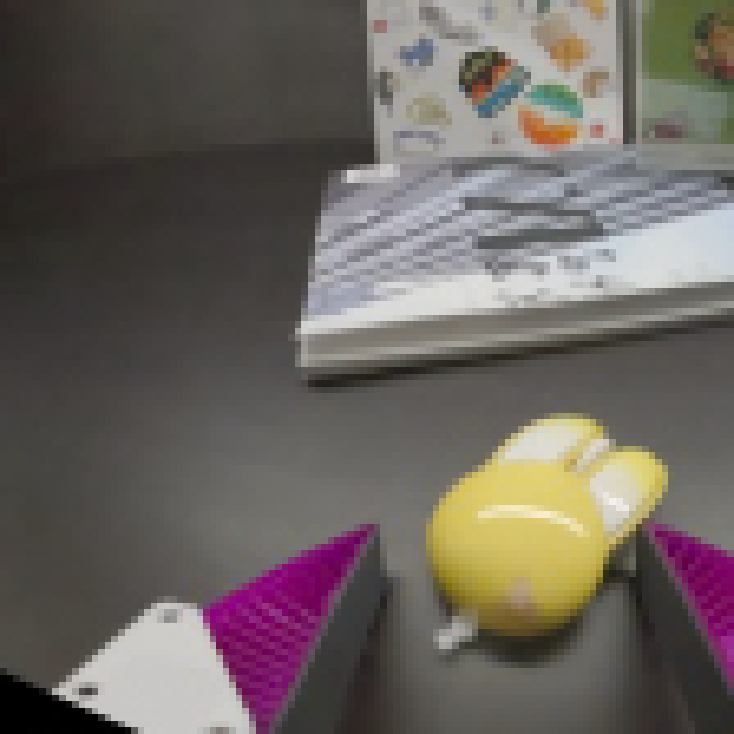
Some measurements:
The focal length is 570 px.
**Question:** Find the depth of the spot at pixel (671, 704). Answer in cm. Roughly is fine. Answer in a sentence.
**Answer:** The camera depth at the spot at pixel (671, 704) is 14 centimetres.

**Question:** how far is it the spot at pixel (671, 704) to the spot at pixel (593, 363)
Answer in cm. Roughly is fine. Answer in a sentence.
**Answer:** The spot at pixel (593, 363) lies at a distance from the spot at pixel (671, 704) of about 17 centimetres.

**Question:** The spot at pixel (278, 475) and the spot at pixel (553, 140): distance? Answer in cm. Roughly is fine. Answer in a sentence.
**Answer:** The estimated distance from the spot at pixel (553, 140) to the spot at pixel (278, 475) is 36 centimetres.

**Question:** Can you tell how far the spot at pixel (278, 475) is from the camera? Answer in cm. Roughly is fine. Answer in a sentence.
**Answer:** From the lens, the spot at pixel (278, 475) is about 25 centimetres away.

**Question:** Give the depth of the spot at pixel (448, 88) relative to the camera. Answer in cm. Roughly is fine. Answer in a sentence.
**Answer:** The distance from the camera to the spot at pixel (448, 88) is 43 centimetres.

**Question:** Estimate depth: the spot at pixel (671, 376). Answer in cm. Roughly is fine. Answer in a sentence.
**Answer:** Seen from the camera, the spot at pixel (671, 376) lies at a depth of 25 centimetres.

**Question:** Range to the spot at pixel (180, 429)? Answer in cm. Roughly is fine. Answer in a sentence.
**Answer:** In camera coordinates, the spot at pixel (180, 429) has a depth of 28 centimetres.

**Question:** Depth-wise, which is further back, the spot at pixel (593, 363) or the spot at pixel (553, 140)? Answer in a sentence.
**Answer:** Of the spot at pixel (593, 363) and the spot at pixel (553, 140), the more remote from the camera is the spot at pixel (553, 140).

